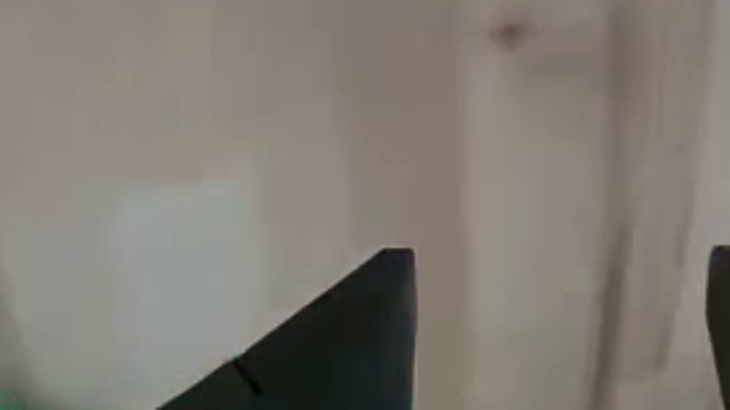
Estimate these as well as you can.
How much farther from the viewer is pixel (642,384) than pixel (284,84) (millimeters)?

76 mm

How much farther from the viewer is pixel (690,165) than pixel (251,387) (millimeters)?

138 mm

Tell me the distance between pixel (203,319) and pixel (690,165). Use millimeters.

120 mm

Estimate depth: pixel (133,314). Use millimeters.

189 mm

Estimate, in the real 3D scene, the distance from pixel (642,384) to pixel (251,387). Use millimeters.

202 mm

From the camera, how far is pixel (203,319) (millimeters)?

195 mm

